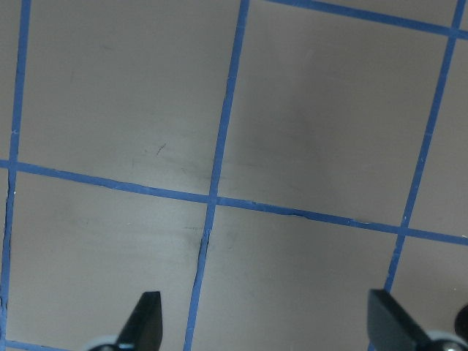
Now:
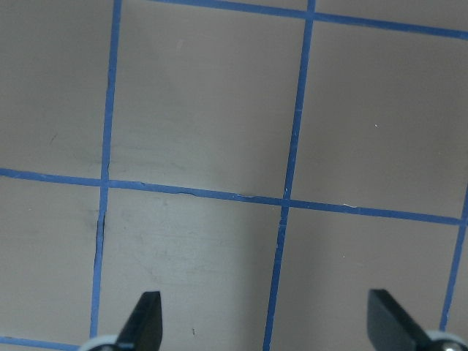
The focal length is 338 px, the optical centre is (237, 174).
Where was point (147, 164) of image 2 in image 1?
[260, 182]
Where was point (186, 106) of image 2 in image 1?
[309, 123]
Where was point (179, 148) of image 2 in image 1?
[296, 167]
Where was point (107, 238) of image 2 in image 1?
[210, 258]
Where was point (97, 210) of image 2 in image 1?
[202, 228]
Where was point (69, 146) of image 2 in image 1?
[178, 159]
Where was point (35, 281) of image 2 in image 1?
[128, 299]
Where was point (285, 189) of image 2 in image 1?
[404, 217]
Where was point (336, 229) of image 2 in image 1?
[451, 261]
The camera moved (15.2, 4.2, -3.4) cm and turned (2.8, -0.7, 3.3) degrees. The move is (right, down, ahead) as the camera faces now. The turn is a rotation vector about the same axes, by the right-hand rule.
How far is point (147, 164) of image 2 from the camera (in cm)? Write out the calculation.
Match in image 1: (260, 182)
Lens distortion: small
With the camera's turn undone = (260, 182) rotated by (-2.8, 0.7, -3.3) degrees = (265, 197)
Shift in x = 265 − 147 = 118 px
Pixels from centre = 265 − 237 = 28 px
Depth = (focal length × move right − pixels from centre × move ahead) / shift = (338 × 15.2 − 28 × (-3.4)) / 118 = (5137.6 − (-95.2)) / 118 = 5232.8 / 118 = 44.3 cm
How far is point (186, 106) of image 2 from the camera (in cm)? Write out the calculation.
Match in image 1: (309, 123)
Lens distortion: small
With the camera's turn undone = (309, 123) rotated by (-2.8, 0.7, -3.3) degrees = (310, 136)
Shift in x = 310 − 186 = 124 px
Pixels from centre = 310 − 237 = 73 px
Depth = (focal length × move right − pixels from centre × move ahead) / shift = (338 × 15.2 − 73 × (-3.4)) / 124 = (5137.6 − (-248.2)) / 124 = 5385.8 / 124 = 43.4 cm
